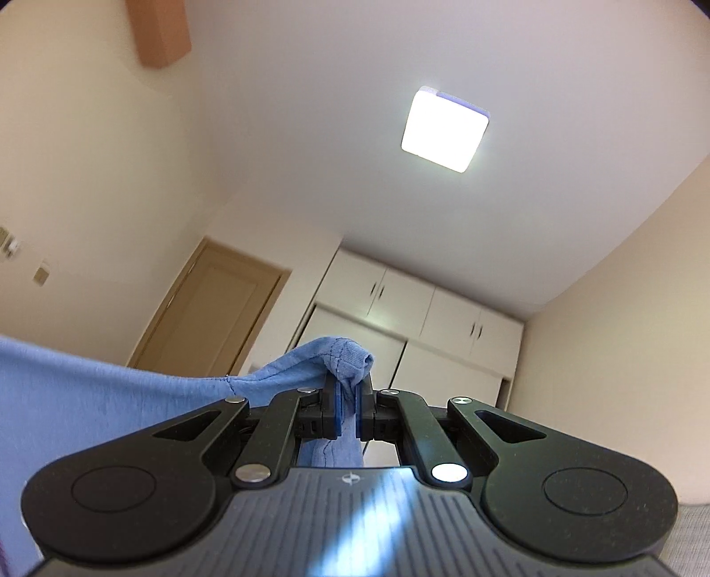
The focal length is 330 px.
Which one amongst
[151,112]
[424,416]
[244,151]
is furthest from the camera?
[244,151]

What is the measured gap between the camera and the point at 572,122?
1.28 metres

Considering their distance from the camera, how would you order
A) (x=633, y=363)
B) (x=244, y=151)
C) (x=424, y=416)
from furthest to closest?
1. (x=244, y=151)
2. (x=633, y=363)
3. (x=424, y=416)

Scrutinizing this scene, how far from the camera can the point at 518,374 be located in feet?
8.37

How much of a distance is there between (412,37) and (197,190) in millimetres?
2289

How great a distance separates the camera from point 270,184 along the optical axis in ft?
9.36

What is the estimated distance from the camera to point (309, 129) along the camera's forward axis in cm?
215.3

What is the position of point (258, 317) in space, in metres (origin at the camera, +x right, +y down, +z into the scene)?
(-0.832, 0.167, 2.907)

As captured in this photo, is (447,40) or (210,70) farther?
(210,70)

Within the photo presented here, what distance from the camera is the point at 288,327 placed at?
284.1 centimetres

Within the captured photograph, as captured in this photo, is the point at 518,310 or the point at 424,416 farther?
the point at 518,310

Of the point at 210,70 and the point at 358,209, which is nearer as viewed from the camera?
the point at 210,70

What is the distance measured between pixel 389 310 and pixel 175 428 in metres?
2.90

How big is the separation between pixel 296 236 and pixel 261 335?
1.02m

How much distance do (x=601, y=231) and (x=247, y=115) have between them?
269.8 centimetres

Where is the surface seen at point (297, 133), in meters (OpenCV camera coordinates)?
(-0.396, -1.211, 2.217)

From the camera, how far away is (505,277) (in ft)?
8.33

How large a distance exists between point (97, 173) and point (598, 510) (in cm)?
244.2

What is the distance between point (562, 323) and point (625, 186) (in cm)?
116.2

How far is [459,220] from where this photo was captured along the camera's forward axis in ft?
7.52

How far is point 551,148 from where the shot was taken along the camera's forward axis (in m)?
1.49

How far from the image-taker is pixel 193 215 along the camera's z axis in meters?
2.87

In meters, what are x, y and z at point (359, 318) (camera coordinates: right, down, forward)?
(0.065, 0.178, 2.913)
